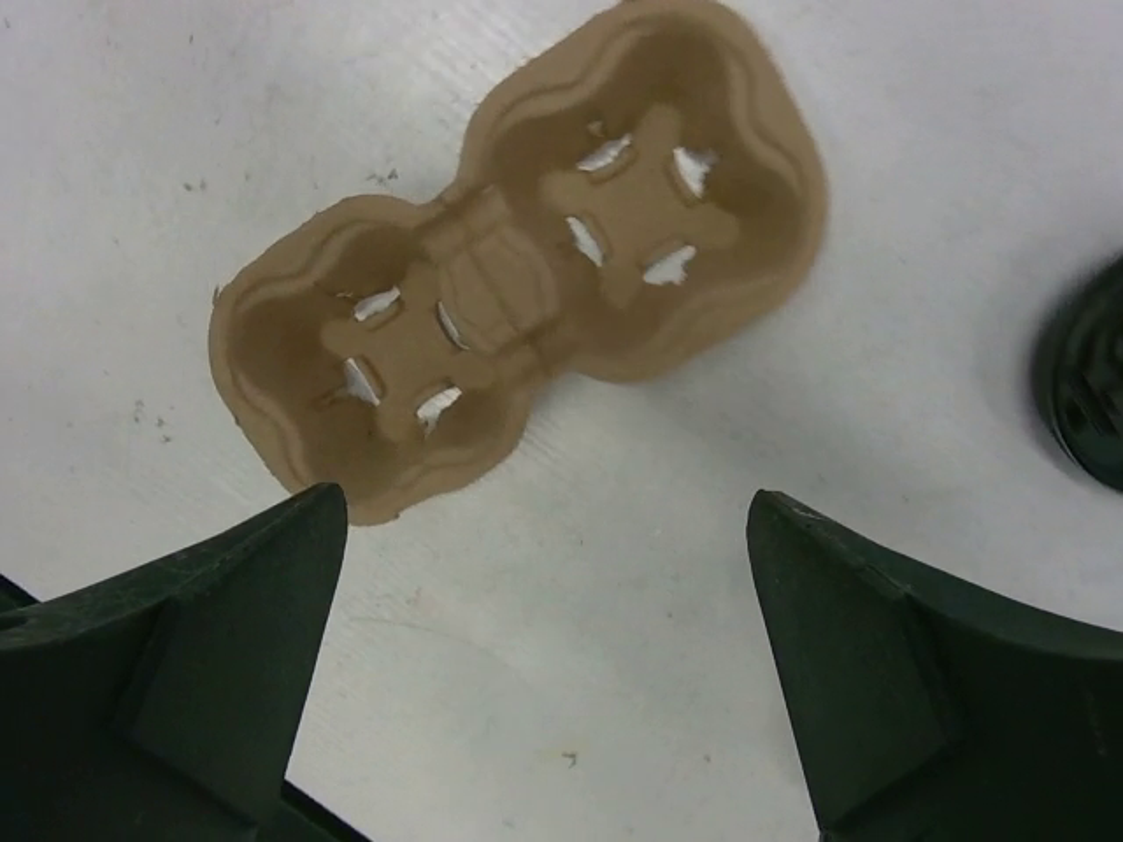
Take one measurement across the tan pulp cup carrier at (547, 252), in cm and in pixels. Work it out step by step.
True size ≈ 21.3 cm
Endpoints: (256, 447), (787, 93)
Size in the image = √((787 − 256)² + (447 − 93)²) = 638 px
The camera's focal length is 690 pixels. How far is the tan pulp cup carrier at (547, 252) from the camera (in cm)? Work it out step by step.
Distance = focal length × true size ÷ size in the image = 690 × 21.3 ÷ 638 = 23.0 cm
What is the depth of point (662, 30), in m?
0.205
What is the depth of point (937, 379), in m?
0.257
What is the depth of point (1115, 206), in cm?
23.7
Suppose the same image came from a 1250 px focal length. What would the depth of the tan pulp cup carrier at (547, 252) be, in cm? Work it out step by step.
Distance = focal length × true size ÷ size in the image = 1250 × 21.3 ÷ 638 = 41.7 cm
